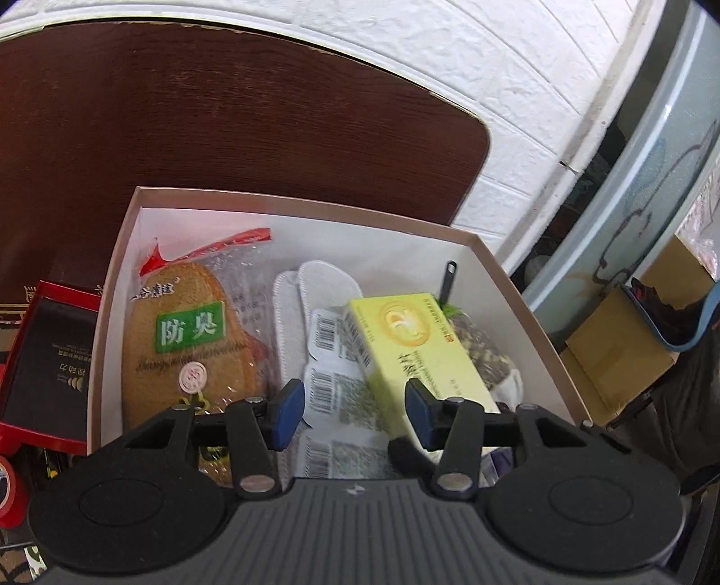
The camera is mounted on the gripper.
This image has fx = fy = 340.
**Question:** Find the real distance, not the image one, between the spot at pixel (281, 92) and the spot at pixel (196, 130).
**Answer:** 6 cm

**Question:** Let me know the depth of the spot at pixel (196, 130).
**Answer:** 17 cm

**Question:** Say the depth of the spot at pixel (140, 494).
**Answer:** 5 cm

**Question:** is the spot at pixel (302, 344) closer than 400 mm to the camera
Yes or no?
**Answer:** yes

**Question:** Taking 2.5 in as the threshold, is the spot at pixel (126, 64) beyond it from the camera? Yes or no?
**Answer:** yes

